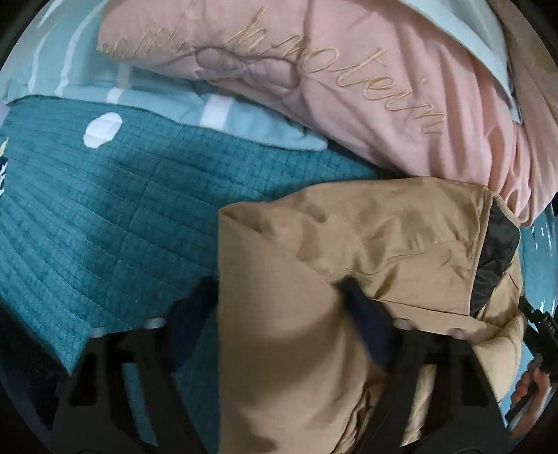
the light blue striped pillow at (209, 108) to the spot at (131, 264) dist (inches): 4.1
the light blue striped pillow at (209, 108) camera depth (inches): 4.6
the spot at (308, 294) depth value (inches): 3.5
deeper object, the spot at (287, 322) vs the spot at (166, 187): spot at (166, 187)
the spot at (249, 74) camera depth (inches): 3.9
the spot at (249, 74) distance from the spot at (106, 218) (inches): 4.6
